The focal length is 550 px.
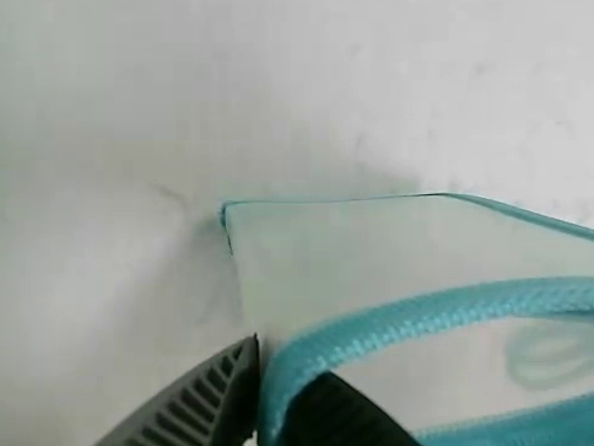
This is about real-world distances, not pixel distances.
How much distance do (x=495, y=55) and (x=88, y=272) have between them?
0.870ft

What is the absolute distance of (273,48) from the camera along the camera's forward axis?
1.092ft

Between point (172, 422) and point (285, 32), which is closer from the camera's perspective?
point (172, 422)

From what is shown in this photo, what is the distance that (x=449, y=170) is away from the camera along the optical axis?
0.317 meters

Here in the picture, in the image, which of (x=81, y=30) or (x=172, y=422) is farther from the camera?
(x=81, y=30)

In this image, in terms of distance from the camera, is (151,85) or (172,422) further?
(151,85)

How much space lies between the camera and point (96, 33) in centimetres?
33.7

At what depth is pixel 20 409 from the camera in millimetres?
299

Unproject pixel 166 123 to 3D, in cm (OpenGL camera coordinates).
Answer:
(-7.7, 5.8, -32.6)

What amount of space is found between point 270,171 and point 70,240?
120 mm

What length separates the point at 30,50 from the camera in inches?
13.19

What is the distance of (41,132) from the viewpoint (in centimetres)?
32.6

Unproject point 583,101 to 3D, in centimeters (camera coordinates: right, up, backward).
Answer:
(16.5, 7.0, -32.4)

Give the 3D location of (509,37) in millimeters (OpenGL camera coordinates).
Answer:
(125, 108, -331)

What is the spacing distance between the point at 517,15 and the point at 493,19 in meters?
0.014

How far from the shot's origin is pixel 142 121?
1.070 feet

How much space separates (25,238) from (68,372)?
0.261 feet

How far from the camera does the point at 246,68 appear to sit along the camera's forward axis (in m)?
0.331

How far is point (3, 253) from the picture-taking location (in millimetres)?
313

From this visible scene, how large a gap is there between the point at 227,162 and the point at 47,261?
0.381 feet

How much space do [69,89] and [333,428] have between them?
294 mm
